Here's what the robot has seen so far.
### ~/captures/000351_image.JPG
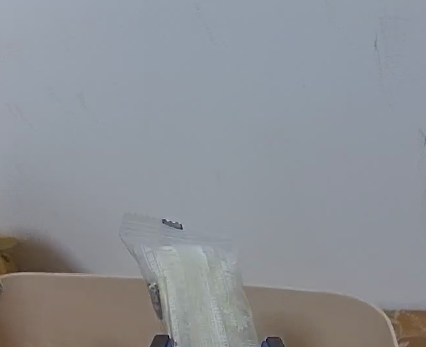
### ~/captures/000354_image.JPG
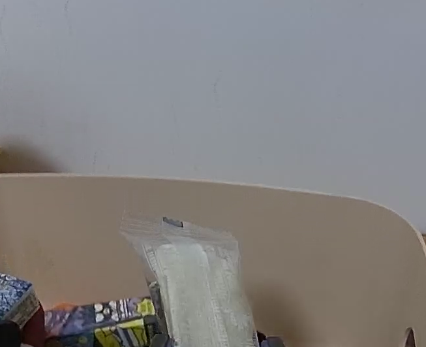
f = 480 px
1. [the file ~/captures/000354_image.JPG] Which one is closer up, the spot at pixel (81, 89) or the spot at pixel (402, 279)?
The spot at pixel (402, 279).
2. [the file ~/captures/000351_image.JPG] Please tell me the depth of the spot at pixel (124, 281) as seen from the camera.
Close to 33.1 cm.
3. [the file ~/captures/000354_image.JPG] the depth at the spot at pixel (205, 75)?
About 42.9 cm from the camera.
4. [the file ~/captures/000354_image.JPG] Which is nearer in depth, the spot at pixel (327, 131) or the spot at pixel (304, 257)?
The spot at pixel (304, 257).
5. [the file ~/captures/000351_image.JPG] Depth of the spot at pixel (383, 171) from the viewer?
The spot at pixel (383, 171) sits about 43.8 cm away.
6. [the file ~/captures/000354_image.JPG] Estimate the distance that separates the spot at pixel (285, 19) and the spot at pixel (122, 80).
Straight line: 16.0 cm.
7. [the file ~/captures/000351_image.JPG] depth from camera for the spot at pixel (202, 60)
About 44.6 cm from the camera.
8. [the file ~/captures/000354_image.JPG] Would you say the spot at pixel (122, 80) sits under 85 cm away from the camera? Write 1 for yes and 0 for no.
1
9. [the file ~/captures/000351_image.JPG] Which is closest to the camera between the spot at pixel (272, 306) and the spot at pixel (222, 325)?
Pretty sure it's the spot at pixel (222, 325).
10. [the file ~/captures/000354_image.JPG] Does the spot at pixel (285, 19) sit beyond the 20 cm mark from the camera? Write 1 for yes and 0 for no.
1
